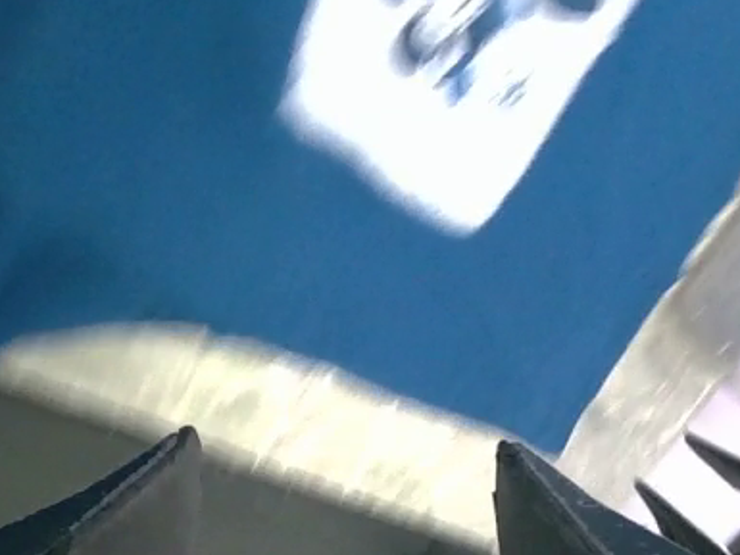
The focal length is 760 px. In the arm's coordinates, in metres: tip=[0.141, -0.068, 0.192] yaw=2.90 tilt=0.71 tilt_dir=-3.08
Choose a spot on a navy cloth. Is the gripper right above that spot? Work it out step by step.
Navy cloth: at (27, 137)
Spot straight below the gripper: (40, 158)
Gap right in the picture ≈ -0.002 m
Gap up in the picture ≈ 0.008 m
Picture right, in the arm's axes = (cos(yaw), sin(yaw)) = (cos(2.90), sin(2.90)) = (-0.971, 0.239)
Picture up, in the arm's axes = (-sin(yaw), cos(yaw)) = (-0.239, -0.971)
Move = gap right * picture right + gap up * picture up = -0.002 * (-0.971, 0.239) + 0.008 * (-0.239, -0.971) = (0.000, -0.008) m
New position = tip + move = (0.141, -0.068) + (0.000, -0.008) = (0.141, -0.076) m
Distance to move = sqrt(0.000^2 + (-0.008)^2) = 0.008 m
Lined up (within 0.02 m)? 0.008 < 0.02, so yes
